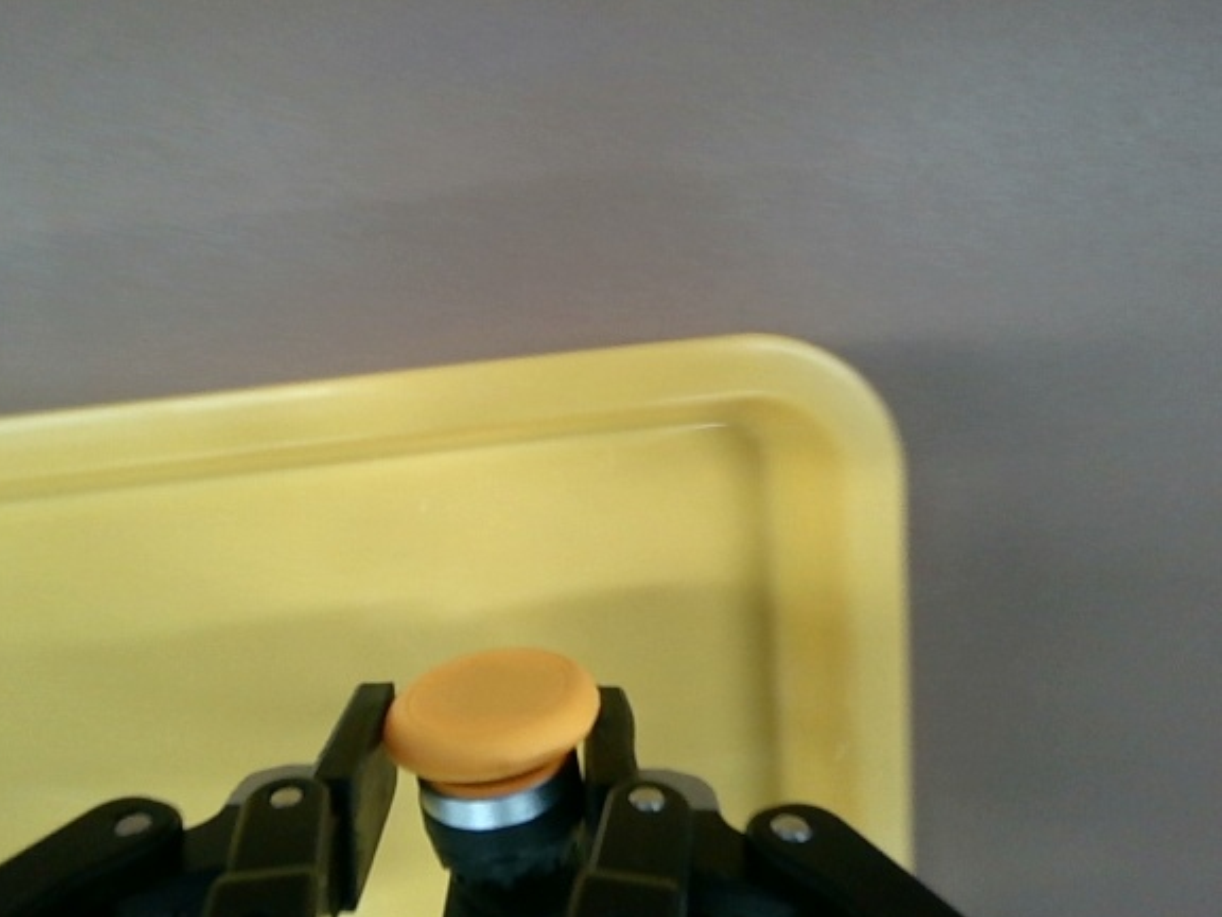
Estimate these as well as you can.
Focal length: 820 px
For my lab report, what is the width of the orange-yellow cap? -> around 36 mm
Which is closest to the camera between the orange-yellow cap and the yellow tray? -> the orange-yellow cap
